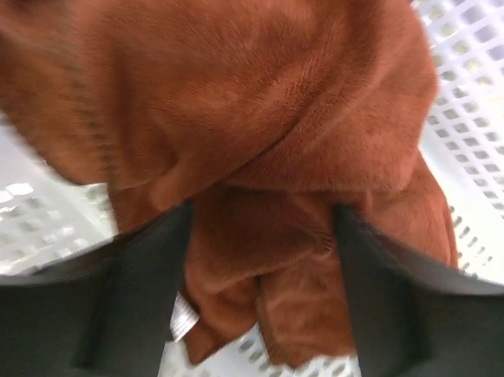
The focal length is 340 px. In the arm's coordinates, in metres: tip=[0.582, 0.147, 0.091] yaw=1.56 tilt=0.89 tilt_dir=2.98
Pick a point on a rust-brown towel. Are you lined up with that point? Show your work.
Rust-brown towel: pixel (260, 117)
Going straight down, the gripper lands at: (262, 211)
Gap right in the image ≈ -0.006 m
Gap up in the image ≈ 0.035 m
Image right, in the arm's axes = (cos(yaw), sin(yaw)) = (cos(1.56), sin(1.56)) = (0.011, 1.000)
Image up, in the arm's axes = (-sin(yaw), cos(yaw)) = (-1.000, 0.011)
Move = gap right × image right + gap up × image up = -0.006 × (0.011, 1.000) + 0.035 × (-1.000, 0.011) = (-0.035, -0.006) m
Goal = tip + move = (0.582, 0.147) + (-0.035, -0.006) = (0.547, 0.141) m
Length of the move = √((-0.035)² + (-0.006)²) = 0.036 m
Lined up (within 0.02 m)? 0.036 ≥ 0.02, so no
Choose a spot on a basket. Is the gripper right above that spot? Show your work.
Basket: pixel (494, 134)
Going straight down, the gripper lands at: (262, 211)
Gap right in the image ≈ 0.127 m
Gap up in the image ≈ 0.038 m
Image right, in the arm's axes = (cos(yaw), sin(yaw)) = (cos(1.56), sin(1.56)) = (0.011, 1.000)
Image up, in the arm's axes = (-sin(yaw), cos(yaw)) = (-1.000, 0.011)
Move = gap right × image right + gap up × image up = 0.127 × (0.011, 1.000) + 0.038 × (-1.000, 0.011) = (-0.037, 0.127) m
Goal = tip + move = (0.582, 0.147) + (-0.037, 0.127) = (0.545, 0.274) m
Length of the move = √((-0.037)² + 0.127²) = 0.132 m
Lined up (within 0.02 m)? 0.132 ≥ 0.02, so no
